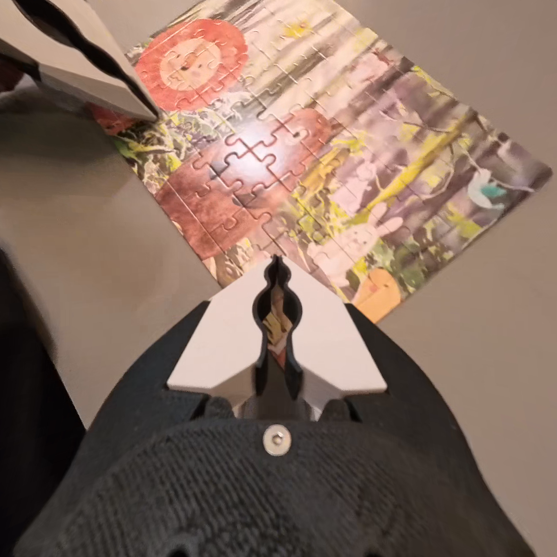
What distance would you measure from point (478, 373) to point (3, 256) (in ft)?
1.088

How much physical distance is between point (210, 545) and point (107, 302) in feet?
0.549

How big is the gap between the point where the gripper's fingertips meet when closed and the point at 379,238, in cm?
6.8

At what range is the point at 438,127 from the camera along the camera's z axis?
0.546 ft

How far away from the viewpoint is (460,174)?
0.158m

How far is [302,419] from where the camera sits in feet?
0.451

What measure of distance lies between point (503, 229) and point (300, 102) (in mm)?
167

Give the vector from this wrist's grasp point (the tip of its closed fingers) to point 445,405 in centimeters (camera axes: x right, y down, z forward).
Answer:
(4.3, 4.7, -9.2)

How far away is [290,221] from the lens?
0.162 metres

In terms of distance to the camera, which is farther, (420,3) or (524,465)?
(420,3)

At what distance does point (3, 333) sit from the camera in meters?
0.139

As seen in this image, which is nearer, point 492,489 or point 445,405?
point 445,405

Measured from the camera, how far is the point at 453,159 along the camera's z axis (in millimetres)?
161

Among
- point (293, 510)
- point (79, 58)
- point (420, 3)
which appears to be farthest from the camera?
point (420, 3)

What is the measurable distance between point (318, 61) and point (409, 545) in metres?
0.263

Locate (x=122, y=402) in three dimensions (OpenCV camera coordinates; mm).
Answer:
(-40, 32, 60)

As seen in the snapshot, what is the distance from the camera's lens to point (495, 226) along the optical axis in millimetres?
149

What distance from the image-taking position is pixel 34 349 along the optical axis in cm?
15.1

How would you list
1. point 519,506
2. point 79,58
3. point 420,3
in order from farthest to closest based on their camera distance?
point 420,3 → point 79,58 → point 519,506

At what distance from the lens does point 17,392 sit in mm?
137

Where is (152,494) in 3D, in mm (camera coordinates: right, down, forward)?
(-23, 39, 42)

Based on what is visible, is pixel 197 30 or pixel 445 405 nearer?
pixel 445 405

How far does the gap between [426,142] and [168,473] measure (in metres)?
0.219

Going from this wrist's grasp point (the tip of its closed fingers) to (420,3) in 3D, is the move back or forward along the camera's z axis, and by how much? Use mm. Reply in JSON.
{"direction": "forward", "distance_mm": 36}

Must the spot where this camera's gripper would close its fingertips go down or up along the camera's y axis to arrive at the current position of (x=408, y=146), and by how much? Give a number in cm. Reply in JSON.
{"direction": "up", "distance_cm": 7.9}

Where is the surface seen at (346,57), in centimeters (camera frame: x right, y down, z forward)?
(5.4, -17.5, 18.5)

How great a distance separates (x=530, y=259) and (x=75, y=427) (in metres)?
0.305
